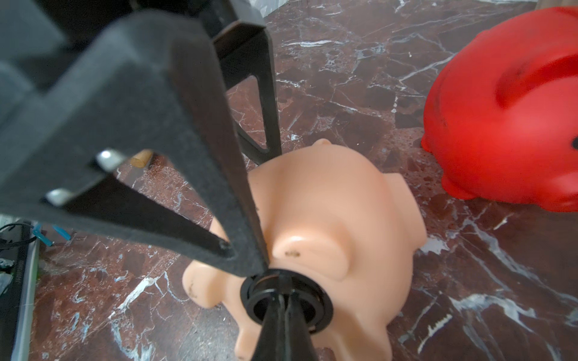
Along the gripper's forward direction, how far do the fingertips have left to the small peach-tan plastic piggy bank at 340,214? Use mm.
9
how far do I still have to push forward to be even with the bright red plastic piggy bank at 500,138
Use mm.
48
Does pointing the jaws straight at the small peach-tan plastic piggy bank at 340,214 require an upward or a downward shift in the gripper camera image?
up
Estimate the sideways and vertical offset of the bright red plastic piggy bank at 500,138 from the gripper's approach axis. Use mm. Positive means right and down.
+119, -58
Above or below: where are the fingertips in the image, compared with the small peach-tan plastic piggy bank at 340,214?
below
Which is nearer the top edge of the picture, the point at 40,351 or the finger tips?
the finger tips
